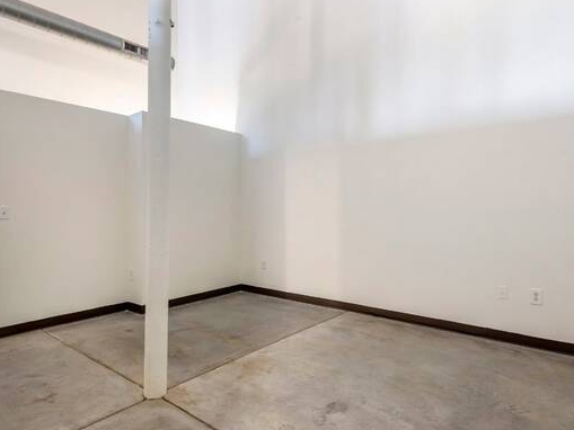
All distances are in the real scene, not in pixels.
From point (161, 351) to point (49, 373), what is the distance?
3.41 ft

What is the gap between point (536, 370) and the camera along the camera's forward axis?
264cm

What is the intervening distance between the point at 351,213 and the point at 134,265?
8.67ft

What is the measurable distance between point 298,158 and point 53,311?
3295 millimetres

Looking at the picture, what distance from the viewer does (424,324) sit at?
368 cm

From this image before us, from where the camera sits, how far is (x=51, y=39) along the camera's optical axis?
4.91 m

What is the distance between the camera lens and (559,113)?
3005 mm

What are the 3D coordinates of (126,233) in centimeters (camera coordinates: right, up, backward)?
(-193, -23, -420)

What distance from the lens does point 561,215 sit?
9.79 ft

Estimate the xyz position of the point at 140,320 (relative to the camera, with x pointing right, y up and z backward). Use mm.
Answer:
(-1613, -1161, -3812)

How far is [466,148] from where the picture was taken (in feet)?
11.3

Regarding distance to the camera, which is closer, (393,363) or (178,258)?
(393,363)

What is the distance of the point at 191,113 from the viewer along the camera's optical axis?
5879 millimetres

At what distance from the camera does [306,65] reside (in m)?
4.57

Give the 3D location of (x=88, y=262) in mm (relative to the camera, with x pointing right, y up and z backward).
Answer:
(-2223, -538, -3892)

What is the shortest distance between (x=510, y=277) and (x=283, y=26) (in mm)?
4082

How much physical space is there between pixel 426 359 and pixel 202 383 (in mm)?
1782

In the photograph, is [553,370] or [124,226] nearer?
[553,370]

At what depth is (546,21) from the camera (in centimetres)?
306

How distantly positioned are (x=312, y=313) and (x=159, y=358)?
7.38 ft

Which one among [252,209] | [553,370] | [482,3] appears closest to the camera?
[553,370]

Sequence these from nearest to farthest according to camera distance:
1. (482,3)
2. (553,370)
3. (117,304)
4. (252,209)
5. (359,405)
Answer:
(359,405) → (553,370) → (482,3) → (117,304) → (252,209)

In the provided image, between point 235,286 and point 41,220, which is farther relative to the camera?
point 235,286
